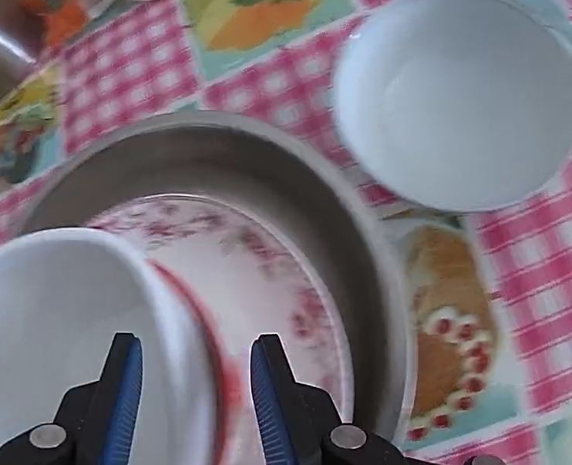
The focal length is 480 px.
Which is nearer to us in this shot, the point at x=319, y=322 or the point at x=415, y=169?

The point at x=319, y=322.

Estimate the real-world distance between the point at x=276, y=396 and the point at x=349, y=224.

10.4 cm.

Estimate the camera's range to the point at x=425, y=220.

23.5 cm.

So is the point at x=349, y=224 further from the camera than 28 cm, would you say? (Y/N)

N.

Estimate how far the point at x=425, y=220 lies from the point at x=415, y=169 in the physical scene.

3.2 cm.

